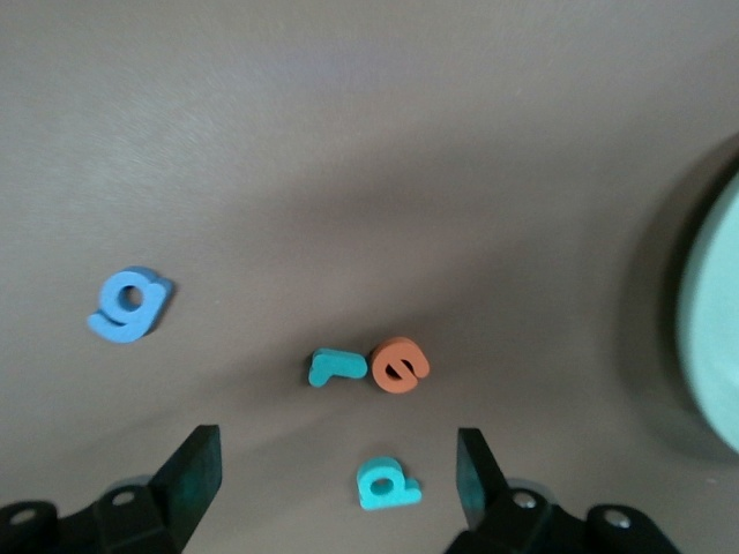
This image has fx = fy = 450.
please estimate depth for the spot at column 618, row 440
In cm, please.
about 24.4cm
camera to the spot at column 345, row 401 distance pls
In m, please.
about 0.220m
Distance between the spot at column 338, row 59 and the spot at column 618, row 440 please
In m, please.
about 0.241m
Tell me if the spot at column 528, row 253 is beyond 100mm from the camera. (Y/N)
Y
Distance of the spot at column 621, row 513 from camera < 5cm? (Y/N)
N
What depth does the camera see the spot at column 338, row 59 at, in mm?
about 184mm
